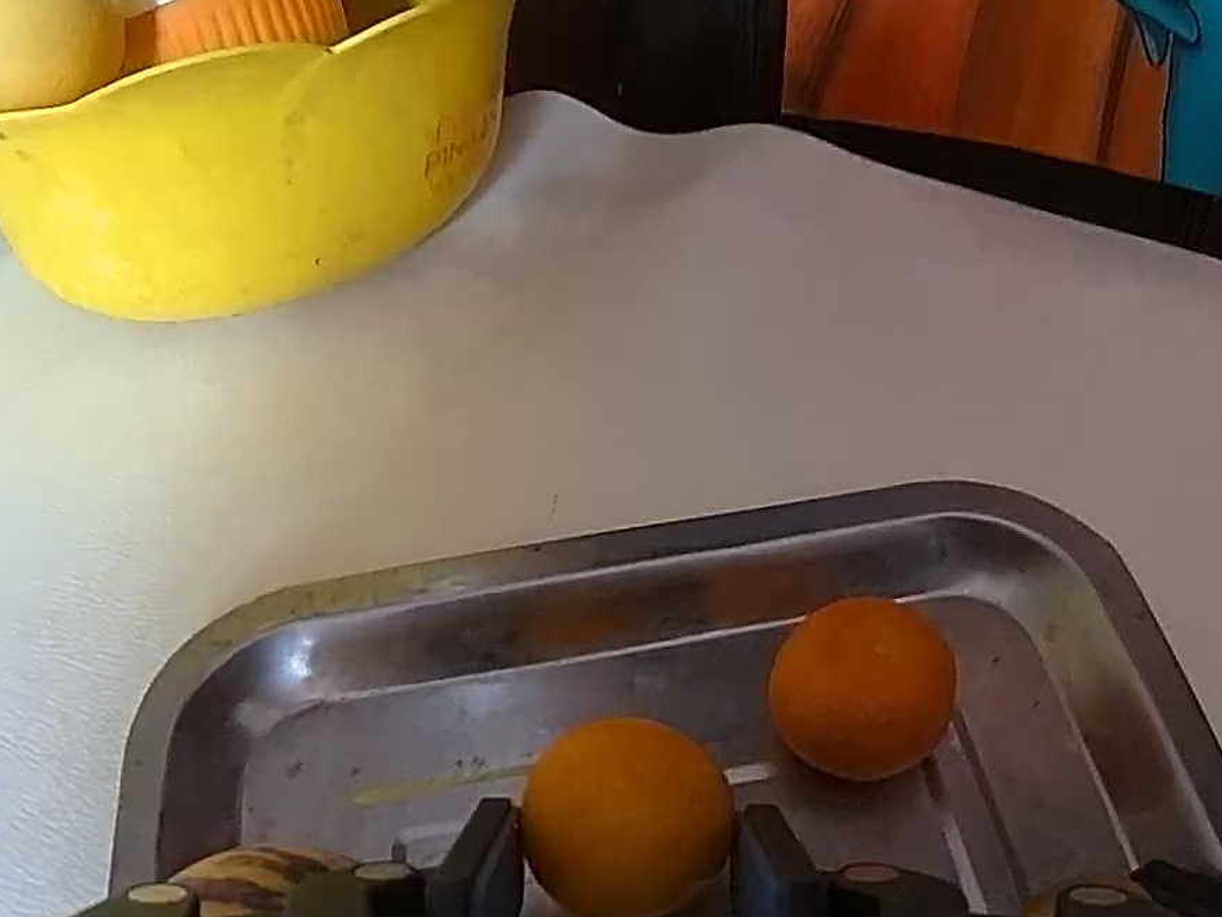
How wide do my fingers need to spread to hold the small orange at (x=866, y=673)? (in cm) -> 3.3 centimeters
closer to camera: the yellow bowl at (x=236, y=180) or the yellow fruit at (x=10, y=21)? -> The yellow fruit
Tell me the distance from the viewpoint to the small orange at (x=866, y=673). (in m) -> 0.173 meters
